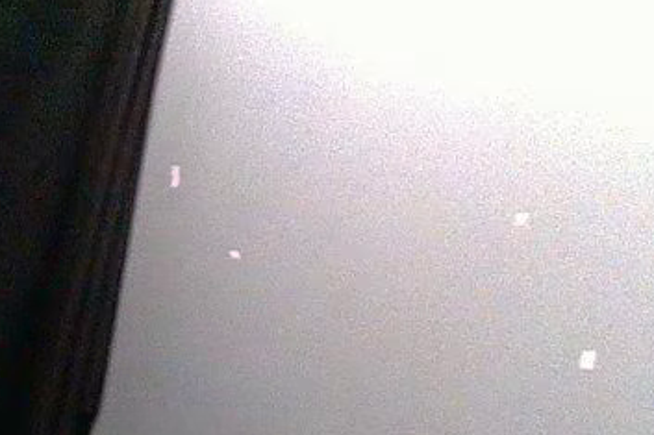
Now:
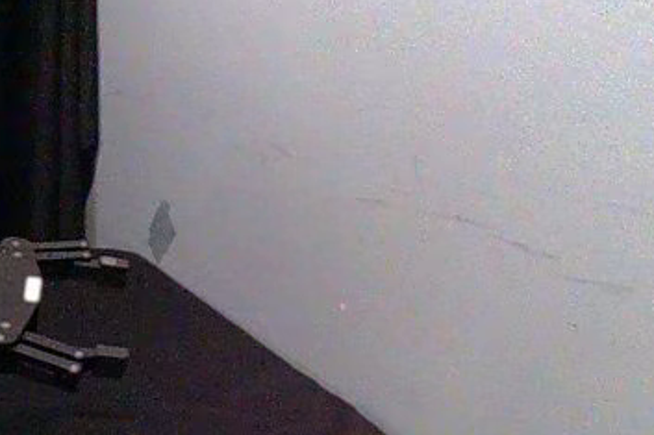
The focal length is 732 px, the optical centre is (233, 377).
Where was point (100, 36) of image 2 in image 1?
[119, 321]
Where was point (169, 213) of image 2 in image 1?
out of view
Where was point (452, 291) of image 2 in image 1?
out of view
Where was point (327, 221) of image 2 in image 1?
out of view
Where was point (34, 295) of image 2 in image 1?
out of view
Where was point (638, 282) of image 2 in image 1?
out of view
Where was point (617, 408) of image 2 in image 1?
out of view
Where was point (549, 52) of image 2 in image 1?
out of view
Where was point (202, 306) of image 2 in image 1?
out of view
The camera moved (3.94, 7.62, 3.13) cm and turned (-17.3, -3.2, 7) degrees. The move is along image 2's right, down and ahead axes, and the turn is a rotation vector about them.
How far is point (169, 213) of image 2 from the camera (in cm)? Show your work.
Same point in image 1: out of view, so can't triangulate
Depth ≈ 84.5 cm
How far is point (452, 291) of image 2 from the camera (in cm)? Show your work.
Same point in image 1: out of view, so can't triangulate
Depth ≈ 50.9 cm
